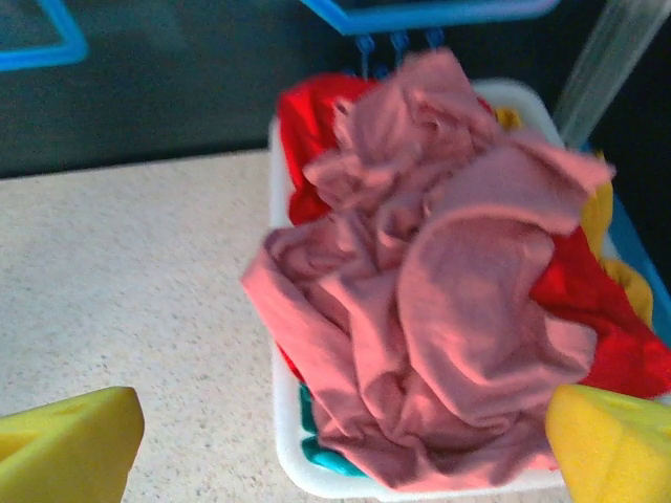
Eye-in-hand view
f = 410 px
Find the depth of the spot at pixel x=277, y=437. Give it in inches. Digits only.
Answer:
10.4
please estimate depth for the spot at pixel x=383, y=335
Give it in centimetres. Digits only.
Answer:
25.4
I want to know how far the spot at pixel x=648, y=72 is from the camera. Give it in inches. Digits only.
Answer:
16.0
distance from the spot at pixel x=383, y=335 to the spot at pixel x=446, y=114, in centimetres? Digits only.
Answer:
20.3
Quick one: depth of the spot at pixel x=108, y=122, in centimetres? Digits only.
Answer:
48.1
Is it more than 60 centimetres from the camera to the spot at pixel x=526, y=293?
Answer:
no
